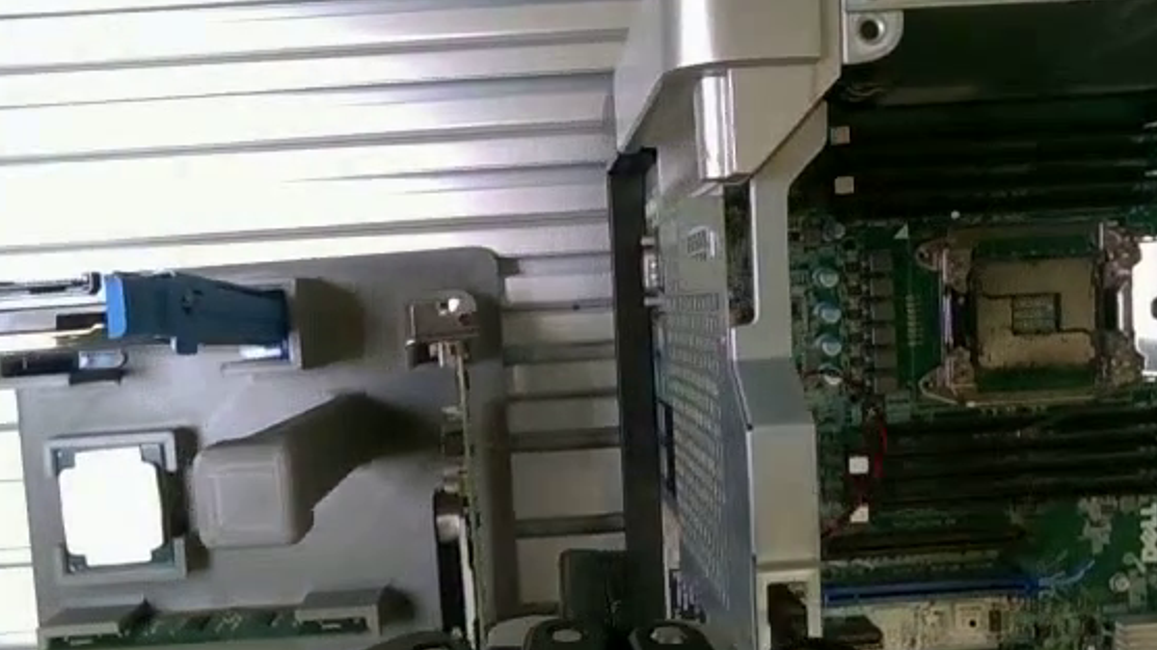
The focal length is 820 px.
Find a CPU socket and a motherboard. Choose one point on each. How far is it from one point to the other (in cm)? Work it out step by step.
CPU socket: at (1033, 298), depth: about 34.6 cm
Motherboard: at (998, 256), depth: about 34.5 cm
Gap in the image plane: about 2.4 cm
Depth gap = 34.6 - 34.5 = 0.1 cm
Total distance = sqrt(gap in the image plane^2 + depth gap^2) = sqrt(2.4^2 + 0.1^2) = 2.4 cm
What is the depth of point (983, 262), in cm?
34.5
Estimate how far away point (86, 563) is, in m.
0.354
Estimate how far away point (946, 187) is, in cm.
34.3
